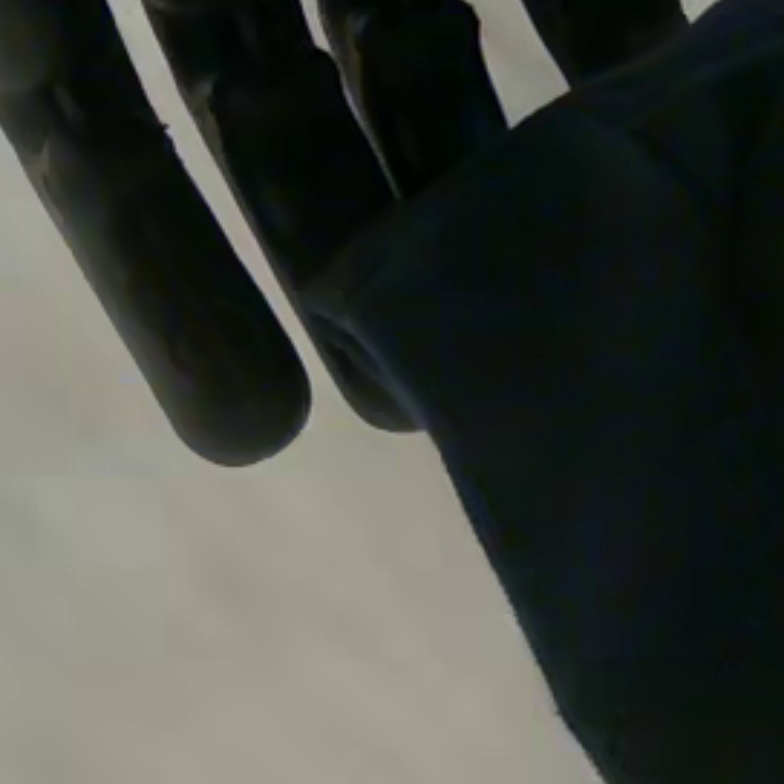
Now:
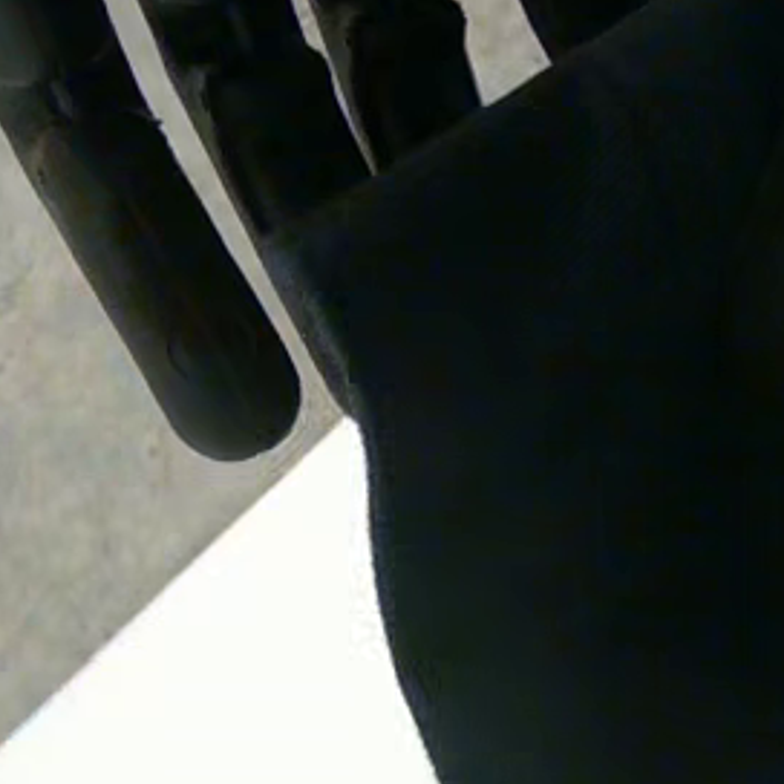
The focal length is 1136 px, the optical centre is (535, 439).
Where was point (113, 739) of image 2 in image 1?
out of view
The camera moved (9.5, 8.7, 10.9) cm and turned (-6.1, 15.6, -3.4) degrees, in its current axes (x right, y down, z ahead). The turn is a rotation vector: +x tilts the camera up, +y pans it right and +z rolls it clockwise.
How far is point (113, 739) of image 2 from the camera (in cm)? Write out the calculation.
Same point in image 1: out of view, so can't triangulate
Depth ≈ 42.6 cm
